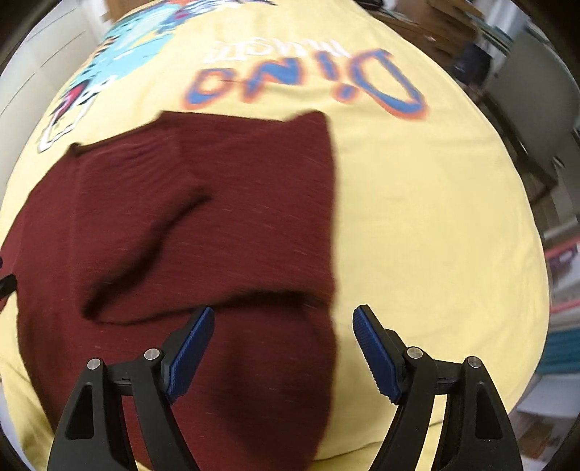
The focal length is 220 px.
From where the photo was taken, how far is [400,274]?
172 millimetres

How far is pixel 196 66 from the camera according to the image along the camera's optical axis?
0.261 m

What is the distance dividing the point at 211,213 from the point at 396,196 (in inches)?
6.60

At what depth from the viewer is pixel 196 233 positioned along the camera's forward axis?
0.559 feet

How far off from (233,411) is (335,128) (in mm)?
279

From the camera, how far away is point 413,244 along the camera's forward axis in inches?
7.03

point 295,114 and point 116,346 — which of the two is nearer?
point 116,346

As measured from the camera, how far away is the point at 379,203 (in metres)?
0.189

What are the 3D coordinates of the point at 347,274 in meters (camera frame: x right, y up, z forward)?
(0.049, -0.021, 0.173)

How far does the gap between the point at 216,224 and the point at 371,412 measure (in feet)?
0.668

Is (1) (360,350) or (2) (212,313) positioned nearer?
(2) (212,313)

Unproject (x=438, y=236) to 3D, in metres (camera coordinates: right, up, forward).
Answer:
(0.146, 0.011, 0.180)

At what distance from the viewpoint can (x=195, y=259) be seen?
0.165 metres

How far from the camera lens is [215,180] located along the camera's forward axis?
0.182m

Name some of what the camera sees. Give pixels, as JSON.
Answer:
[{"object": "chair", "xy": [536, 108]}]

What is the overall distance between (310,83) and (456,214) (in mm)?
236

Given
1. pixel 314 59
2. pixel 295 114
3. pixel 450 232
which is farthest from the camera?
pixel 314 59

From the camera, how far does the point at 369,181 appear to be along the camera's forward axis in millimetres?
194
